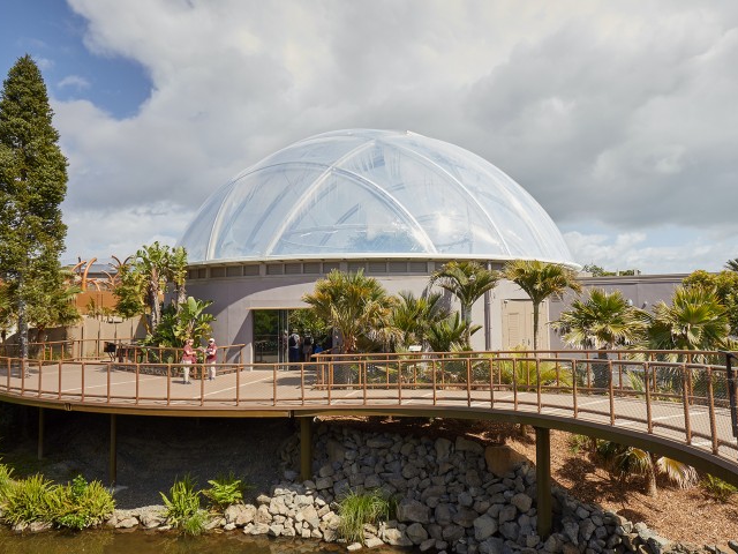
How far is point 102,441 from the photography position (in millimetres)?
17066

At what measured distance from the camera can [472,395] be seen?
13295 millimetres

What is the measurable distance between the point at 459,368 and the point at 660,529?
18.0 ft

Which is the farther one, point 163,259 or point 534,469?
point 163,259

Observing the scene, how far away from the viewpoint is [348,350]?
1736 cm

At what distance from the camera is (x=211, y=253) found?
2338 cm

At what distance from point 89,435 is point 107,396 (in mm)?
4433

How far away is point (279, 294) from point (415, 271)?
5312 mm

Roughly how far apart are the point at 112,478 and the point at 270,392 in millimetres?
4947

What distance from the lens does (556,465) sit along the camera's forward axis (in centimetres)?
1349

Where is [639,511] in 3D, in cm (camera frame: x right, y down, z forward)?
(589, 511, 1175)

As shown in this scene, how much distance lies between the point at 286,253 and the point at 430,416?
36.2 feet

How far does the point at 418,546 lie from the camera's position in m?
12.3

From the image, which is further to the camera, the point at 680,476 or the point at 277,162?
the point at 277,162

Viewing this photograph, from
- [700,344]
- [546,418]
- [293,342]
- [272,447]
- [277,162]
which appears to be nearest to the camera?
[546,418]

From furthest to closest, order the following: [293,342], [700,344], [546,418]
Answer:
[293,342] > [700,344] > [546,418]

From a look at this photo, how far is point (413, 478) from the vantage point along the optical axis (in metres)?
13.5

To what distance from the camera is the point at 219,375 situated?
18942 mm

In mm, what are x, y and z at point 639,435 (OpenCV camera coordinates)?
(4435, 2601, 8847)

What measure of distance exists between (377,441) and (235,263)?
1092cm

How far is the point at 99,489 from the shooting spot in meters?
14.3

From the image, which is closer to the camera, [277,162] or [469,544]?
[469,544]

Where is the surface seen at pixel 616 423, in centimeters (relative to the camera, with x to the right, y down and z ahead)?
(442, 261, 967)
